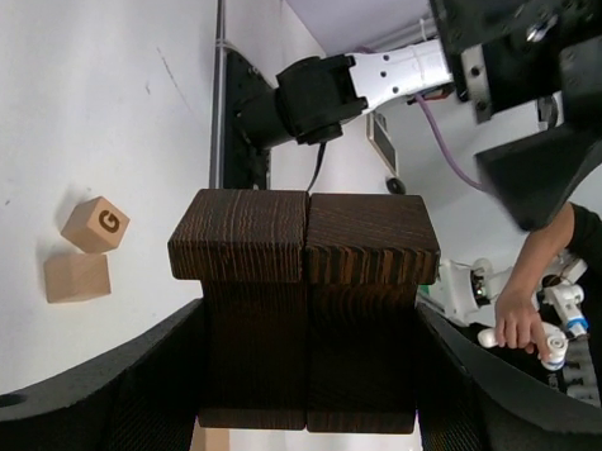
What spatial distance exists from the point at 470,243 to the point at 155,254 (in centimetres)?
141.7

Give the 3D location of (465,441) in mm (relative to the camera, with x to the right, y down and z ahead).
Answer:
(28, 37, 82)

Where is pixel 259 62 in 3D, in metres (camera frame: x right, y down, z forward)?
(-0.056, -0.221, 0.691)

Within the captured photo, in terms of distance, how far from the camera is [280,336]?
12.5 centimetres

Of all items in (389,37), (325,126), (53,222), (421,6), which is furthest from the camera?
(389,37)

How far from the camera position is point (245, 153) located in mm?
587

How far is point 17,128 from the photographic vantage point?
0.363m

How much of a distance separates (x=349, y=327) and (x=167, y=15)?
512mm

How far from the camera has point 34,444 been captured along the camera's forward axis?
0.063 meters

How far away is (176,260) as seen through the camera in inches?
4.42

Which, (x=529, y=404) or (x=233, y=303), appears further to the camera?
(x=233, y=303)

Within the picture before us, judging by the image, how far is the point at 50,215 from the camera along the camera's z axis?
14.46 inches

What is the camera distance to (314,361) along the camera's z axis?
0.413 ft

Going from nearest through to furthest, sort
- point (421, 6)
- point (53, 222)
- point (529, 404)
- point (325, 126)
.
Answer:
point (529, 404) < point (53, 222) < point (325, 126) < point (421, 6)

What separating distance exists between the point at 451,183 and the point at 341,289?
4.434 ft

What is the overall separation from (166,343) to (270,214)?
38 mm

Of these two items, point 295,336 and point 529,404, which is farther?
point 295,336

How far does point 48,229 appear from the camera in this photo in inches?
14.31

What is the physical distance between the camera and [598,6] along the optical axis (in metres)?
0.241

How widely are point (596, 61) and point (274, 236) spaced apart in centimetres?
21.7

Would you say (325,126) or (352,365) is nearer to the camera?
(352,365)

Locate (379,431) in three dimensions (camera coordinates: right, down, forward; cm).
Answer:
(2.1, 5.4, 12.7)

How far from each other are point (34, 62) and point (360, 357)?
375 millimetres
